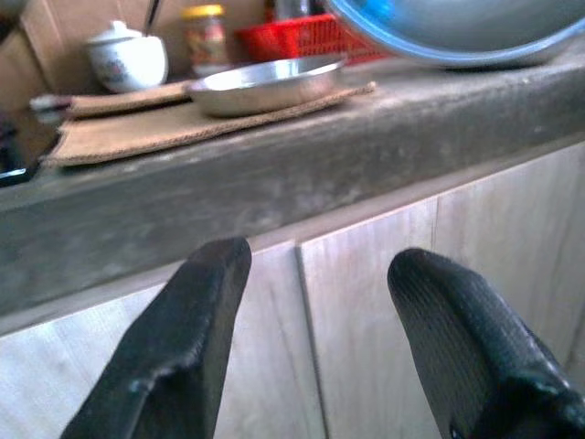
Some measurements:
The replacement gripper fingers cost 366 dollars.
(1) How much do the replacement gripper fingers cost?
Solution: The replacement gripper fingers cost 366 dollars.
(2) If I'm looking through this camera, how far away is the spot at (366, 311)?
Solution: ~391 millimetres.
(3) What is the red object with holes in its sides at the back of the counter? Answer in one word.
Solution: Basket
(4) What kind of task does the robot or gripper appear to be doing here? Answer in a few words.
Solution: Handling items on a kitchen counter
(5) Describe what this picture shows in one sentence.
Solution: Two dark gripper fingers are in front of a grey counter holding a shallow metal dish on brown cardboard, a red basket, a lidded white pot, a jar and a large round metal vessel.
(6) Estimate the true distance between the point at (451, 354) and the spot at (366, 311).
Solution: ~333 millimetres.
